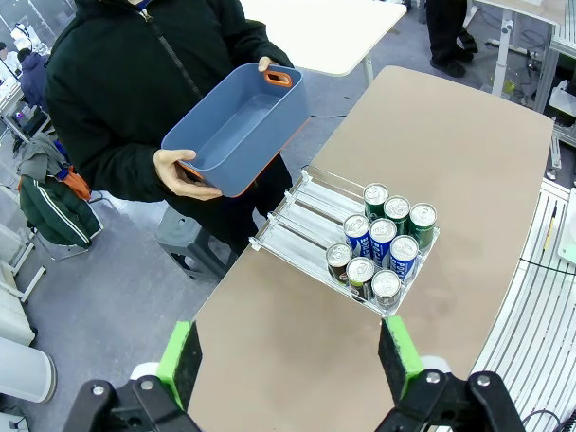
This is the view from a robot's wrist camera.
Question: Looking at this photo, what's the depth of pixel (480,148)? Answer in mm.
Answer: Pixel (480,148) sits about 802 mm away.

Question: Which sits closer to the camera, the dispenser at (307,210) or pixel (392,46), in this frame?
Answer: The dispenser at (307,210) is in front.

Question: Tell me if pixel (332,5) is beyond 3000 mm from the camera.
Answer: no

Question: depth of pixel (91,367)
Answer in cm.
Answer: Roughly 175.6 cm from the viewpoint.

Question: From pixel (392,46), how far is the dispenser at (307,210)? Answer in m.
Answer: Best guess: 2.322 m.

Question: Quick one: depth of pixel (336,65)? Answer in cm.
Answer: Depth: 113.3 cm.

